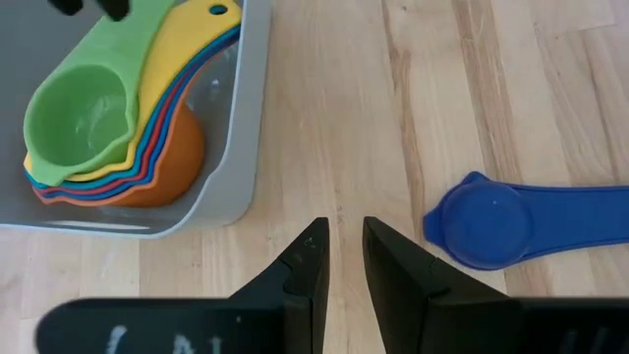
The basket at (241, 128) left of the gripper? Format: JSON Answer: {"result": true}
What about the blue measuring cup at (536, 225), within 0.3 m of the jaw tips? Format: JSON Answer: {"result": true}
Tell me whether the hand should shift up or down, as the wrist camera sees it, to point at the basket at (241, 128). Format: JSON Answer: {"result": "up"}
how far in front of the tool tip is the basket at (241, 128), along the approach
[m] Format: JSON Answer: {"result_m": 0.080}
